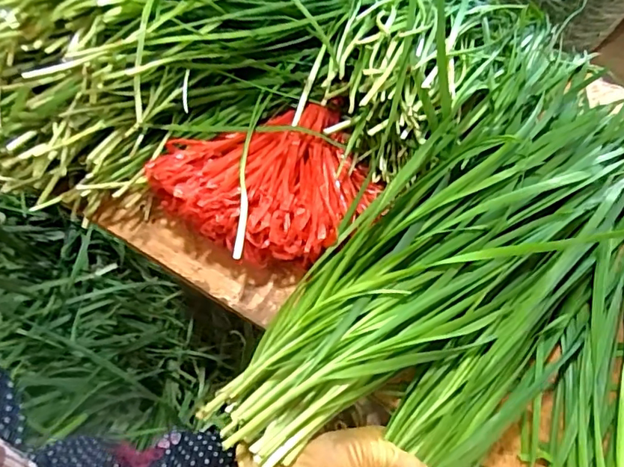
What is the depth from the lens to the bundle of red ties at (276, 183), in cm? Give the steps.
Edges: (145, 176), (365, 176)
Actual span parallel to the image plane ≈ 19.8 cm
Span in the image = 365 − 145 = 220 px
Focal length ≈ 490 px
Depth = focal length × actual span / span in the image = 490 × 19.8 / 220 = 44.1 cm
